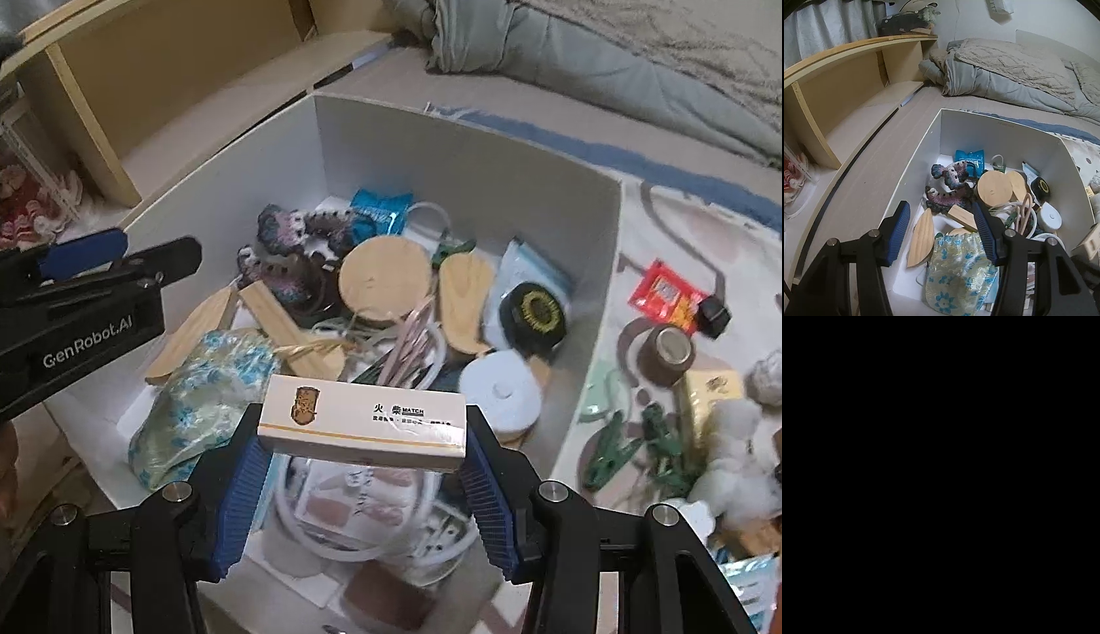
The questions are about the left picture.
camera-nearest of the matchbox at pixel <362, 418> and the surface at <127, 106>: the matchbox at pixel <362, 418>
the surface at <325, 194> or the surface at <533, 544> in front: the surface at <533, 544>
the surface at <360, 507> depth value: 18.8cm
